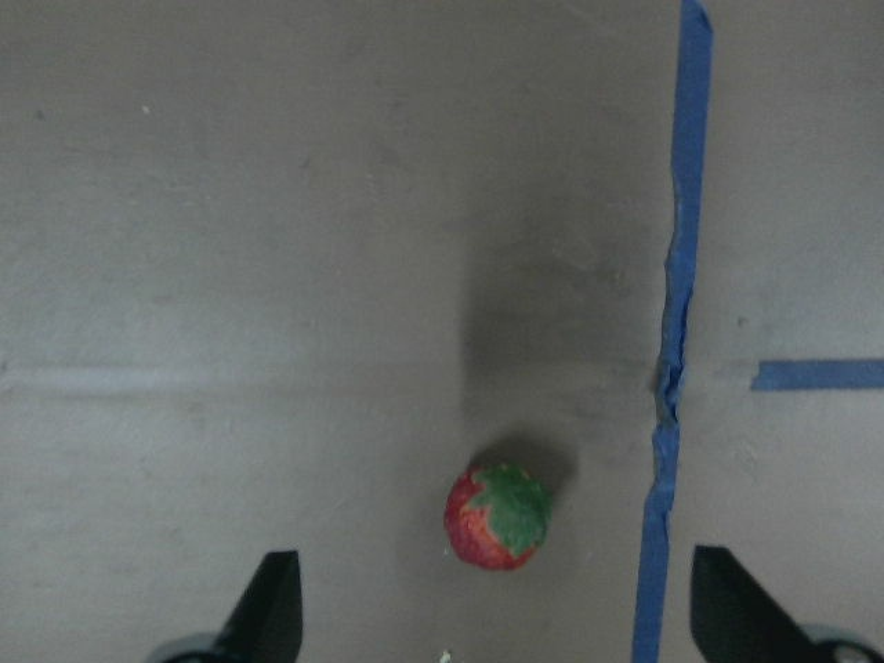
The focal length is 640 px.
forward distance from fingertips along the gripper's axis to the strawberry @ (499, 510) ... 0.03 m
